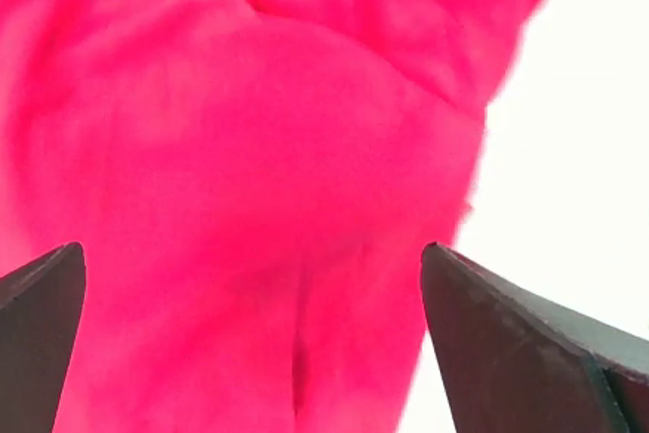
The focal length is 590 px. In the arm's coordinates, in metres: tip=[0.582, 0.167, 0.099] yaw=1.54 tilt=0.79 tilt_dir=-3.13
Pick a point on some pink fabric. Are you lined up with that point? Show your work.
Pink fabric: pixel (249, 125)
Where the gripper would land, going straight down: (260, 219)
Error right in the image ~ -0.004 m
Error up in the image ~ 0.034 m
Image right, in the arm's axes = (cos(yaw), sin(yaw)) = (cos(1.54), sin(1.54)) = (0.031, 1.000)
Image up, in the arm's axes = (-sin(yaw), cos(yaw)) = (-1.000, 0.031)
Move = error right * image right + error up * image up = -0.004 * (0.031, 1.000) + 0.034 * (-1.000, 0.031) = (-0.034, -0.003) m
Goal = tip + move = (0.582, 0.167) + (-0.034, -0.003) = (0.548, 0.164) m
Length of the move = sqrt((-0.034)**2 + (-0.003)**2) = 0.034 m
Lined up (within 0.02 m)? 0.034 >= 0.02, so no
